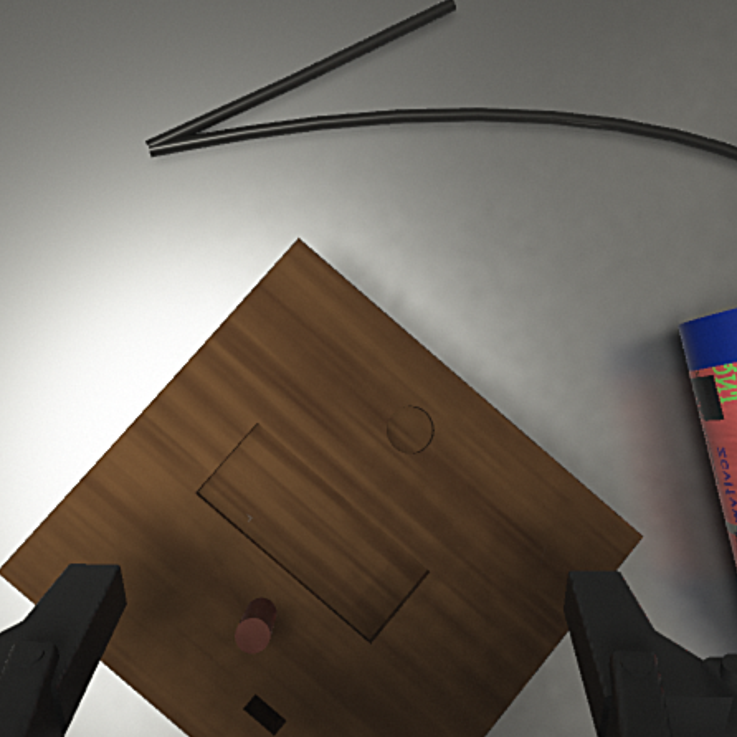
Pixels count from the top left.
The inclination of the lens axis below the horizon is 84°.
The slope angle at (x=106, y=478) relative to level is 0°.
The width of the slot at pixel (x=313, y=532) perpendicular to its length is 1 inch.
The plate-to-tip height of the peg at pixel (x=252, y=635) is 1 inch.
